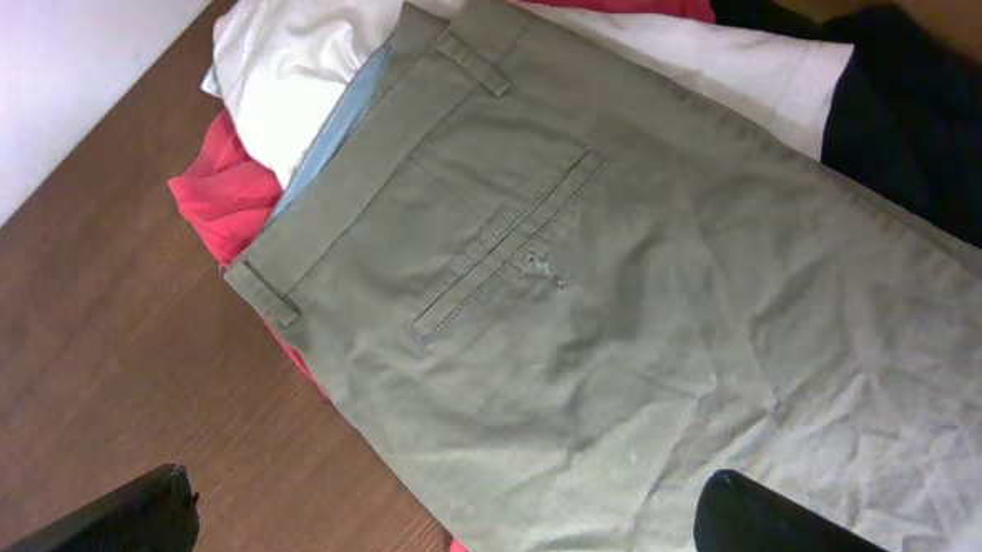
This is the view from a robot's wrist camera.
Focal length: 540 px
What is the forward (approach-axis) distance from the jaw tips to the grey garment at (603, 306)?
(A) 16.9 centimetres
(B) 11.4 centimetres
A
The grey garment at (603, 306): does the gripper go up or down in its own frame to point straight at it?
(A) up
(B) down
B
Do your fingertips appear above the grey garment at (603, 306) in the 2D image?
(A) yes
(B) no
B
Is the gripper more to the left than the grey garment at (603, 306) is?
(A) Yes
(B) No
A
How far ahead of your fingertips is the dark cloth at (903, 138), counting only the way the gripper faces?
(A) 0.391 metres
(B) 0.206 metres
B
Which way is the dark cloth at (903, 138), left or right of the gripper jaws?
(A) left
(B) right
B
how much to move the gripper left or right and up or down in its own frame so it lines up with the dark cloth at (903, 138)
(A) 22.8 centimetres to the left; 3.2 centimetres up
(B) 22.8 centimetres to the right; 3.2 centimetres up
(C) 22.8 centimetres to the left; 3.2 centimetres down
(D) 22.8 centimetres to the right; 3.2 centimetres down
B
